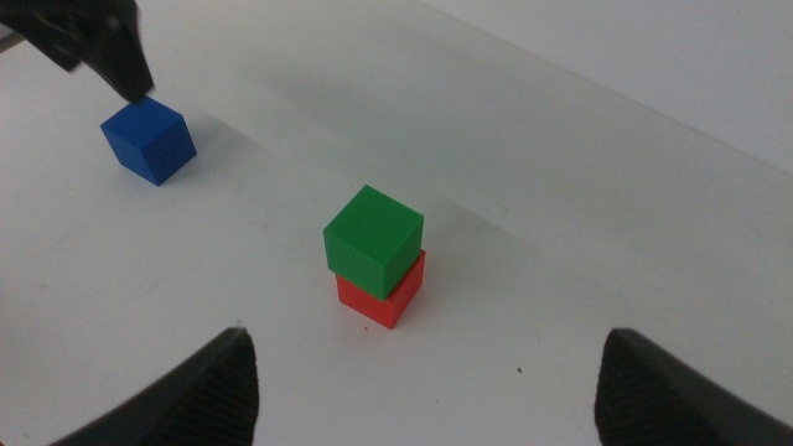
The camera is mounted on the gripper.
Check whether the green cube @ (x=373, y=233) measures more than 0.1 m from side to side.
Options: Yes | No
No
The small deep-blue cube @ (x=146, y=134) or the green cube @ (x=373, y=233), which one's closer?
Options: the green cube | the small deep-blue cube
the green cube
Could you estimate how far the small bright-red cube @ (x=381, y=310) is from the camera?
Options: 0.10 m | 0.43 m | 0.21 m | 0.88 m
0.43 m
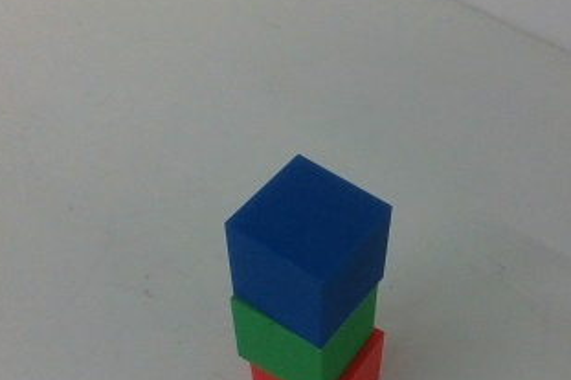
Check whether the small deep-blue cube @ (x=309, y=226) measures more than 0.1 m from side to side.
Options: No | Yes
No
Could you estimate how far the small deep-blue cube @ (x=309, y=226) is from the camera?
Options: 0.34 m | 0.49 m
0.34 m
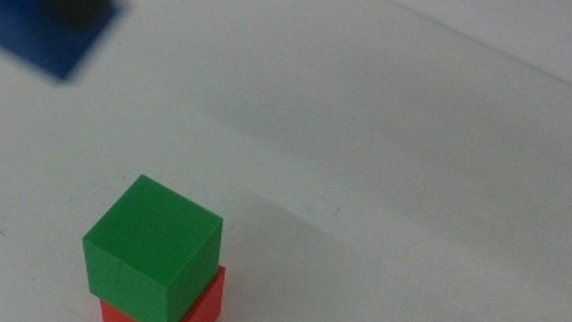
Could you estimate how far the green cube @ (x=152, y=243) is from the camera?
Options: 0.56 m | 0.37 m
0.37 m
